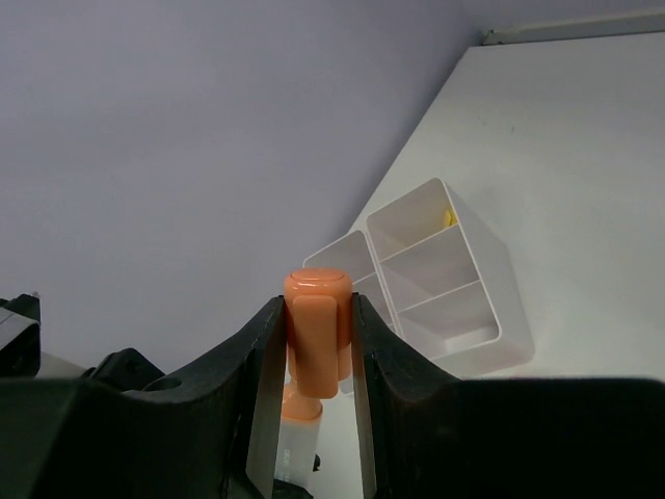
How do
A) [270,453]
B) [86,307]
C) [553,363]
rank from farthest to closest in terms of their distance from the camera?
1. [86,307]
2. [553,363]
3. [270,453]

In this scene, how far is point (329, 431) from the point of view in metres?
0.515

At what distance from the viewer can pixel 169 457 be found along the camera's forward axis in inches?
1.99

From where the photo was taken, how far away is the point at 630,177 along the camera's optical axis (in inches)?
15.42

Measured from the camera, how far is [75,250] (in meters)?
0.525

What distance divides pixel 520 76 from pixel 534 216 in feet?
0.764

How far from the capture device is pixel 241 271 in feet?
2.106

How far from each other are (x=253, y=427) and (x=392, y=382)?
30mm

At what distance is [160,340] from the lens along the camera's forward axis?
0.622 metres

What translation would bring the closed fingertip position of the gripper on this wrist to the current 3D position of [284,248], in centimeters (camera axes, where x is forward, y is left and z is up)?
(51.1, 7.6, 2.5)

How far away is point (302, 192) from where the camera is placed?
641 mm

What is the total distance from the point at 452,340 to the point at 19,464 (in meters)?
0.449

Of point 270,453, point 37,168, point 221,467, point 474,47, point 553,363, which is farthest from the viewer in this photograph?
point 474,47

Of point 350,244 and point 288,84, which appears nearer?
point 350,244

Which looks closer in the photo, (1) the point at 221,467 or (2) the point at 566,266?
(1) the point at 221,467

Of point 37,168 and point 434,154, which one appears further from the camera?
point 434,154

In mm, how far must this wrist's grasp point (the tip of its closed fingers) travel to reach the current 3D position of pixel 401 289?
288

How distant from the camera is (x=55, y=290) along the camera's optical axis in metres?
0.530

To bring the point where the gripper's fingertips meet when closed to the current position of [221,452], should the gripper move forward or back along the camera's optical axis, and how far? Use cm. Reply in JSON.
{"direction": "back", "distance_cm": 8.8}

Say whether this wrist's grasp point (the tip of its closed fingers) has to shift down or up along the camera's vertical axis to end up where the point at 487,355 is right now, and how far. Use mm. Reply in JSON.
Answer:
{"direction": "down", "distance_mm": 73}

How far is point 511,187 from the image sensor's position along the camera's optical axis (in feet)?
1.591

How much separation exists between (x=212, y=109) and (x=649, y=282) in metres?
0.518

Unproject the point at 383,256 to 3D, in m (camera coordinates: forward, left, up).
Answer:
(0.427, -0.051, -0.004)

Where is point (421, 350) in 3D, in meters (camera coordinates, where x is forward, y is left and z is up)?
(0.410, -0.087, -0.098)

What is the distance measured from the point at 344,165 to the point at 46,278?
44.3 centimetres

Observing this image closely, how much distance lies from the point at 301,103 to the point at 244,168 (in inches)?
4.94

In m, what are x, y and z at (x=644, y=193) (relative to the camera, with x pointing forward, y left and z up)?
(0.375, -0.286, 0.054)
